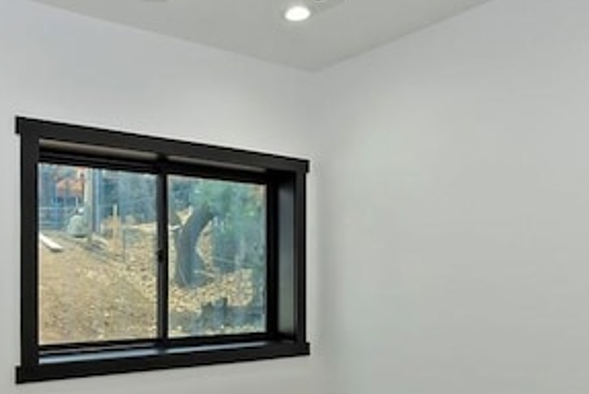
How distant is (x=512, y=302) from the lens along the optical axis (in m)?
3.00

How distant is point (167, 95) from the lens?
333 cm

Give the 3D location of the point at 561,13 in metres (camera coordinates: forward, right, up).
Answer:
(3.00, 1.18, 0.81)

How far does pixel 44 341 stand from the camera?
2863mm

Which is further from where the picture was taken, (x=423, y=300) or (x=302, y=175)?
(x=302, y=175)

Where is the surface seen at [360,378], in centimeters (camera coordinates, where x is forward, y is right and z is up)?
(359, 40, -114)

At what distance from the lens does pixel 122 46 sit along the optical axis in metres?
3.18

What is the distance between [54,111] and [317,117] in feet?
5.96

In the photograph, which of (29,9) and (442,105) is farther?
(442,105)

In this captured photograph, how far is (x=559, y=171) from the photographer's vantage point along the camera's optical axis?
9.58ft

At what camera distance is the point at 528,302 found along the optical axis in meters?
2.95

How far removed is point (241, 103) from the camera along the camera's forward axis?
12.1 ft

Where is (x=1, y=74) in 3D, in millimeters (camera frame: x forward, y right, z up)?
(2726, -1424, 590)

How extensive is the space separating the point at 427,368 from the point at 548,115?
4.62ft

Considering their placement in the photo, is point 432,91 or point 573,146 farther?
point 432,91

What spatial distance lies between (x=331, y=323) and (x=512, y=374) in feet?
3.92

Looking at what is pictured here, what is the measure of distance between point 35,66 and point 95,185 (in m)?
0.71

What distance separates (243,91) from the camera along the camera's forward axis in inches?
147

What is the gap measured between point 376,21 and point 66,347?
2.45m

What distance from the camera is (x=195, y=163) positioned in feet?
11.7

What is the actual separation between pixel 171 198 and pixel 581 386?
2344mm
